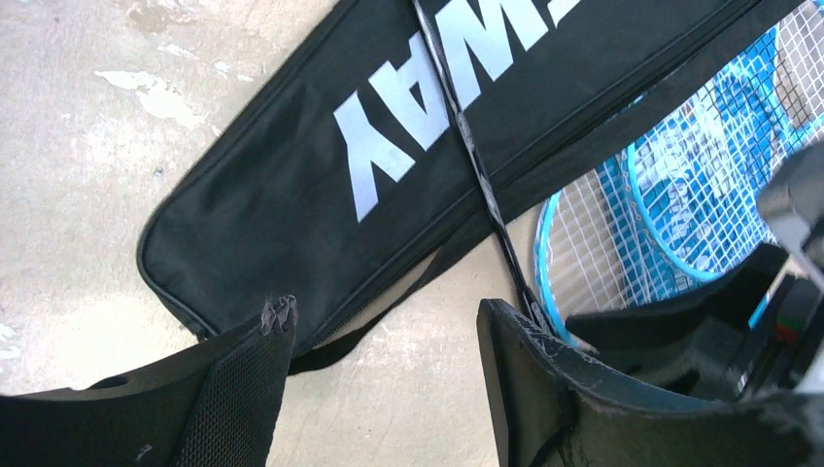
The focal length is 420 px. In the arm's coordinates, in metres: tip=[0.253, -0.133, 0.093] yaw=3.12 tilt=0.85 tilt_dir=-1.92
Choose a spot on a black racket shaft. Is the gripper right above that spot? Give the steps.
Black racket shaft: at (493, 213)
Where the gripper would land: (356, 281)
Offset right in the picture ~ 0.080 m
Offset up in the picture ~ 0.036 m
Picture right, in the arm's axes = (cos(yaw), sin(yaw)) = (cos(3.12), sin(3.12)) = (-1.000, 0.022)
Picture up, in the arm's axes = (-sin(yaw), cos(yaw)) = (-0.022, -1.000)
Move = offset right * picture right + offset up * picture up = 0.080 * (-1.000, 0.022) + 0.036 * (-0.022, -1.000) = (-0.081, -0.034) m
Target = tip + move = (0.253, -0.133) + (-0.081, -0.034) = (0.172, -0.167) m
Length of the move = sqrt((-0.081)**2 + (-0.034)**2) = 0.088 m
Lined up (within 0.02 m)? 0.088 >= 0.02, so no
